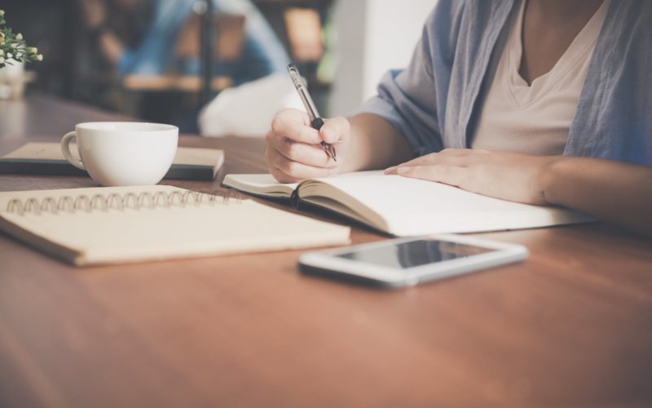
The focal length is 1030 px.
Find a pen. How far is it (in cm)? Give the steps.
Position in the image: (310, 107)
Edges: (290, 64), (336, 161)
Size in pixels = √((336 - 290)² + (161 - 64)²) = 107 px
Physical size ≈ 9.6 cm
Distance = focal length × physical size / size in pixels = 1030 × 9.6 / 107 = 92.4 cm
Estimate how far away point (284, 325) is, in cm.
56.6
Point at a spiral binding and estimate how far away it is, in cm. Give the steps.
Position in the image: (116, 201)
Edges: (6, 206), (240, 197)
Size in pixels = √((240 - 6)² + (206 - 197)²) = 234 px
Physical size ≈ 16.9 cm
Distance = focal length × physical size / size in pixels = 1030 × 16.9 / 234 = 74.4 cm
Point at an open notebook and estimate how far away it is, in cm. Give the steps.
Position in the image: (405, 204)
Edges: (226, 181), (591, 220)
Size in pixels = √((591 - 226)² + (220 - 181)²) = 367 px
Physical size ≈ 27.8 cm
Distance = focal length × physical size / size in pixels = 1030 × 27.8 / 367 = 78.0 cm
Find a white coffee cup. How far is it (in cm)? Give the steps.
Position in the image: (123, 151)
Edges: (61, 149), (175, 153)
Size in pixels = √((175 - 61)² + (153 - 149)²) = 114 px
Physical size ≈ 9.4 cm
Distance = focal length × physical size / size in pixels = 1030 × 9.4 / 114 = 84.9 cm
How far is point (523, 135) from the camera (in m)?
1.05
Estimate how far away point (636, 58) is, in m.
0.90
